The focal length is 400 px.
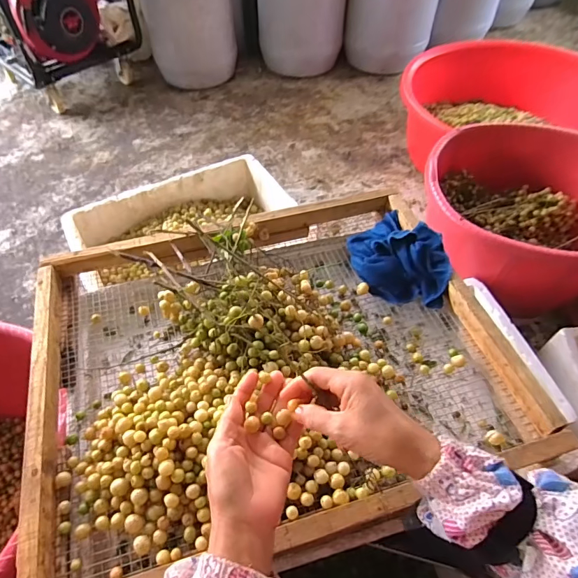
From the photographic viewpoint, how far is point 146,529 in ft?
1.235

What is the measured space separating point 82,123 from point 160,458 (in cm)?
148.7

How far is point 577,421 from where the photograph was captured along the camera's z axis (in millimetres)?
673

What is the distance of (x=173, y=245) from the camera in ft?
1.827

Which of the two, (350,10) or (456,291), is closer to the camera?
(456,291)

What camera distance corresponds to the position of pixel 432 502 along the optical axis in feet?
0.986

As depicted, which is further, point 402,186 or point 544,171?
point 402,186

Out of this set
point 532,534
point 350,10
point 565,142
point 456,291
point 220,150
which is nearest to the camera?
point 532,534

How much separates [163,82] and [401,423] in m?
1.765

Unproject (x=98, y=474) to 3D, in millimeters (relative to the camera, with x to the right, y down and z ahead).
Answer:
(-205, 201, 400)

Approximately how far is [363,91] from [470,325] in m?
1.356

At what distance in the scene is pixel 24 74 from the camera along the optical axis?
4.810 feet

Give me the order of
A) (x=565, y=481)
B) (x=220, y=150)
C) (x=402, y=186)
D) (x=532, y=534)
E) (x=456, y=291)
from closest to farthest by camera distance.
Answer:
1. (x=532, y=534)
2. (x=565, y=481)
3. (x=456, y=291)
4. (x=402, y=186)
5. (x=220, y=150)

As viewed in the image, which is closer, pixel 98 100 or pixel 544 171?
pixel 544 171

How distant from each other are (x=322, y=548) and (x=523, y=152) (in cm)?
108.4

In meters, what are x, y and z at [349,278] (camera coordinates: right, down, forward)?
(0.093, -0.012, 0.639)

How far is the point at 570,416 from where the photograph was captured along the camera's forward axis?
651 mm

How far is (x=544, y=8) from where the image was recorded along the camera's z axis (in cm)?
193.7

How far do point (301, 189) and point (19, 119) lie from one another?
1.102 m

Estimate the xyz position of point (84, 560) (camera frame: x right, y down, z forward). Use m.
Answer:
(-0.216, 0.288, 0.383)

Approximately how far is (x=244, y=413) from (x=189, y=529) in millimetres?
140

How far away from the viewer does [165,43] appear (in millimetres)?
1528

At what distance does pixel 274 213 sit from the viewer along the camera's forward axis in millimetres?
649
